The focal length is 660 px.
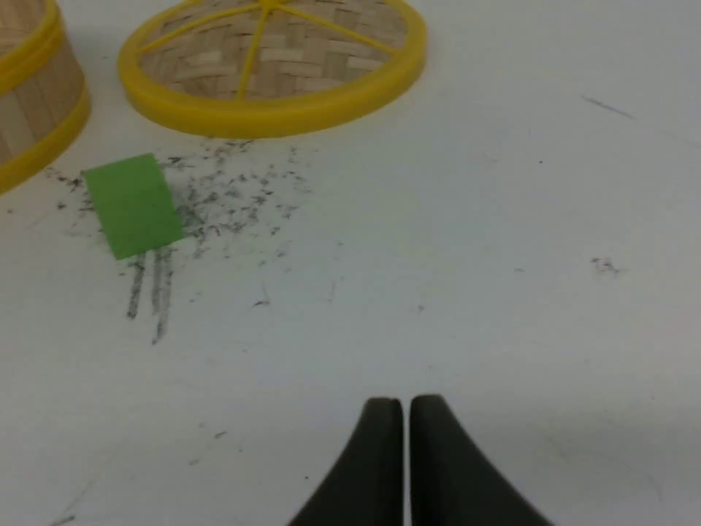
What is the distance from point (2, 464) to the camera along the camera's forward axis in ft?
0.763

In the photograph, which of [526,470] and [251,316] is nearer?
[526,470]

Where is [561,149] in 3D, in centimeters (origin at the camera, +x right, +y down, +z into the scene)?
(10.9, -5.9, 34.2)

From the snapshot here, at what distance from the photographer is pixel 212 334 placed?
26.7cm

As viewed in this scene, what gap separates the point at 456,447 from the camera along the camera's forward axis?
0.308ft

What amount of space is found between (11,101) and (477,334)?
249 mm

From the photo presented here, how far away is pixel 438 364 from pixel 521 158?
0.139 m

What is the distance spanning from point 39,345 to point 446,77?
0.893 ft

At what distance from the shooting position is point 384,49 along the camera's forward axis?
1.314 feet

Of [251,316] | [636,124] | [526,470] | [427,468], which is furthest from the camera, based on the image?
[636,124]

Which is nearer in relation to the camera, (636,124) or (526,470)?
(526,470)

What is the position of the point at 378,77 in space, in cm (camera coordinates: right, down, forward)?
(1.6, -10.5, 37.8)

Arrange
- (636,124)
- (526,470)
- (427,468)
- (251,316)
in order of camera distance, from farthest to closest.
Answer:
1. (636,124)
2. (251,316)
3. (526,470)
4. (427,468)

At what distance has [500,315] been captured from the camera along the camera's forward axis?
26.3 centimetres

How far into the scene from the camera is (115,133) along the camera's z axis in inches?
14.96

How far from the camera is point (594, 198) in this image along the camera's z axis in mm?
311

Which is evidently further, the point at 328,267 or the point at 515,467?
the point at 328,267

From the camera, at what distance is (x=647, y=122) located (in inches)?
13.94

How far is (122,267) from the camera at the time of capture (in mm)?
298

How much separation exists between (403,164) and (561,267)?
4.03 inches

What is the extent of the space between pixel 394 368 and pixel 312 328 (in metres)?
0.039

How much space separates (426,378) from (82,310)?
14.8 centimetres

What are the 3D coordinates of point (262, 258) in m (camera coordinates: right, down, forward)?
(-0.039, -0.002, 0.297)
